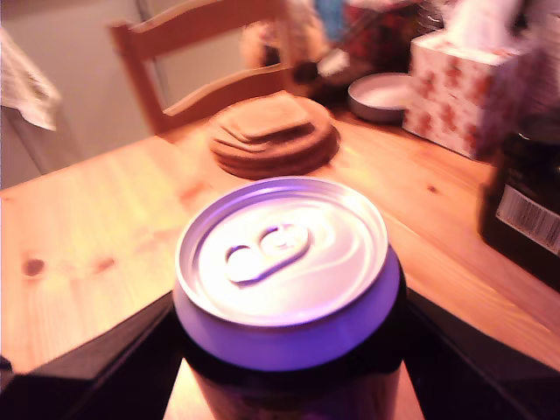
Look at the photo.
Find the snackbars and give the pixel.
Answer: No snackbars in view, so I can't say.
